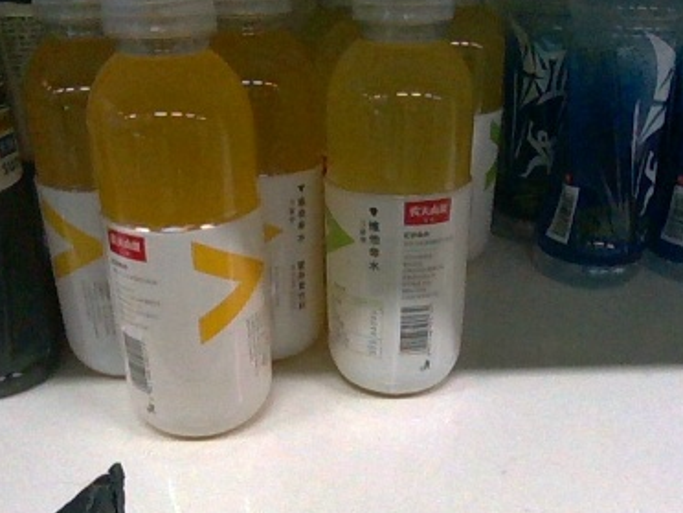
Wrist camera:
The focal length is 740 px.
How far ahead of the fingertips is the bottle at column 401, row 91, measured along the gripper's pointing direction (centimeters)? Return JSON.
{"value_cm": 22.4}
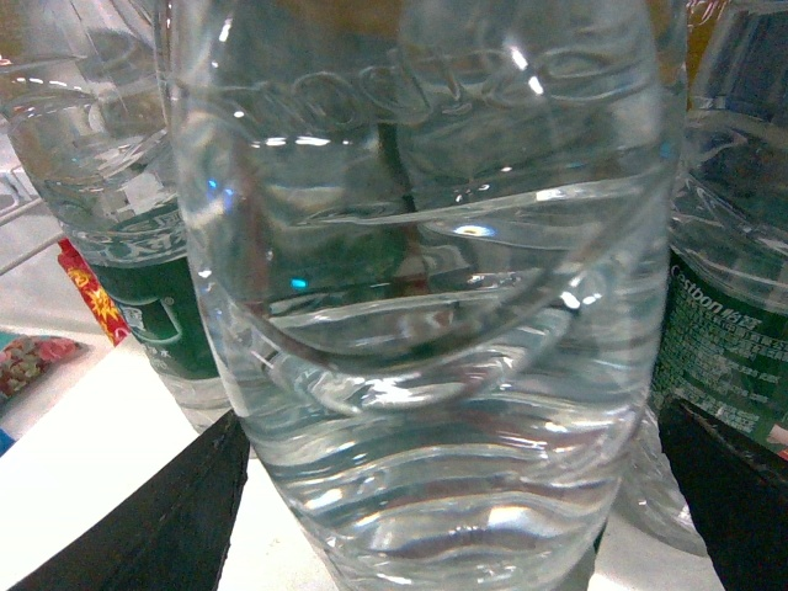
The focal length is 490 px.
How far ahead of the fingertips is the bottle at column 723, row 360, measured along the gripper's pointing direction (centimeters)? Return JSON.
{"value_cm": 1.9}
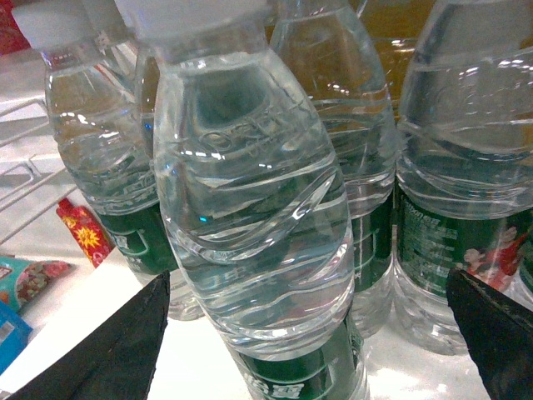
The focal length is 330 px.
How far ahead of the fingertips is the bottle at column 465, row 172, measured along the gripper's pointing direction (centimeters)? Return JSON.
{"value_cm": 4.7}
